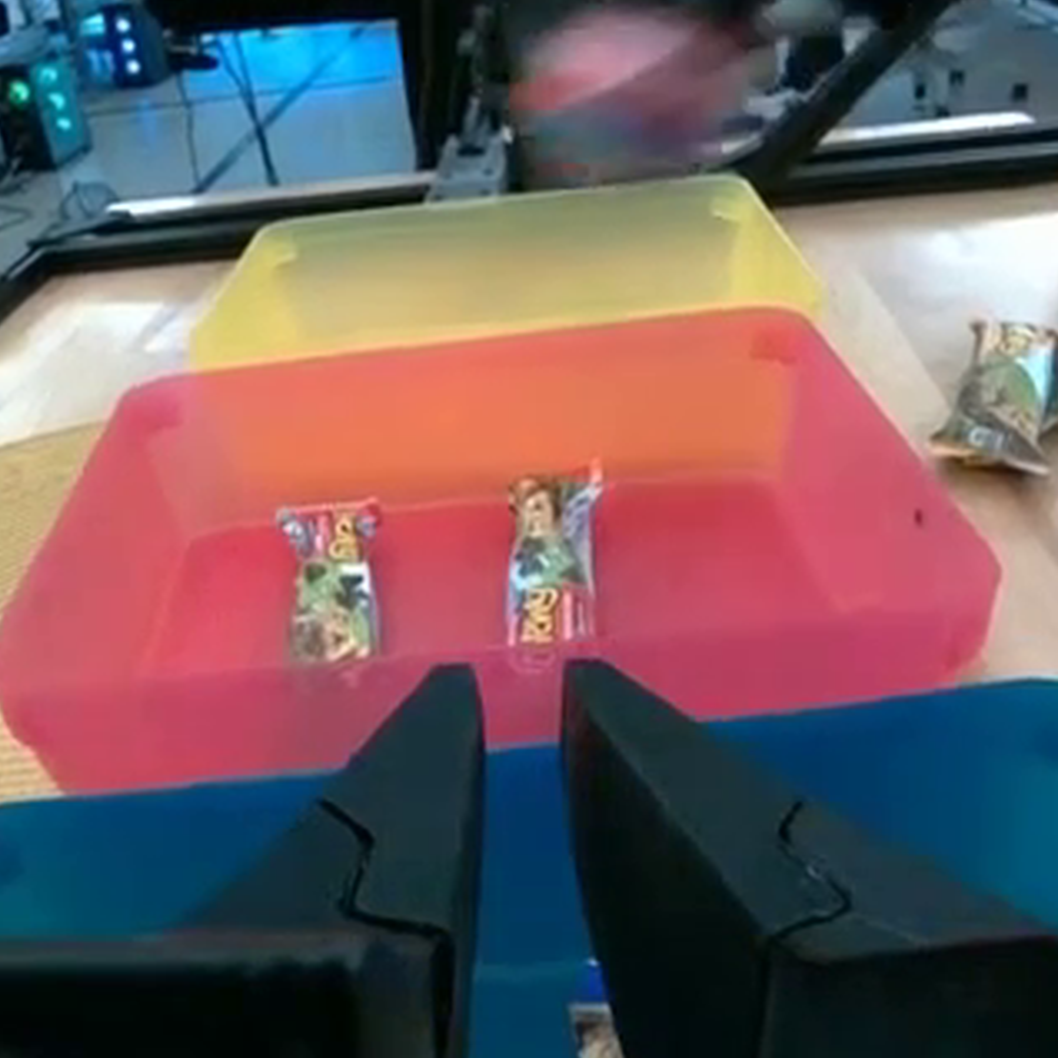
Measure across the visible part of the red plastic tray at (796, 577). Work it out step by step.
Actual span ≈ 25.9 cm
Edge pixels: (10, 600), (941, 487)
Span in pixels = √((941 - 10)² + (600 - 487)²) = 938 px
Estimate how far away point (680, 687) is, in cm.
25.5
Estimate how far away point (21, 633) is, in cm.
29.4
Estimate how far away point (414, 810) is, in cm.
7.3
